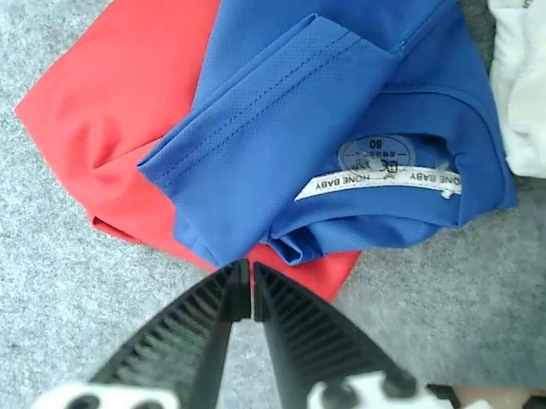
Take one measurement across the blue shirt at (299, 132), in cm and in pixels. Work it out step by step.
Real span ≈ 15.2 cm
Edge pixels: (169, 132), (499, 132)
Apparent span = 499 − 169 = 330 px
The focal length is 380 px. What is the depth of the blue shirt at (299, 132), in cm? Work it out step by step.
Distance = focal length × real span ÷ apparent span = 380 × 15.2 ÷ 330 = 17.5 cm
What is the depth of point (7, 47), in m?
0.24
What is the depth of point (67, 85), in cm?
20.2
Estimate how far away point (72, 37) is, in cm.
22.8
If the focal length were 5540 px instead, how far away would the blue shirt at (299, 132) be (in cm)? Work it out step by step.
Distance = focal length × real span ÷ apparent span = 5540 × 15.2 ÷ 330 = 255.2 cm
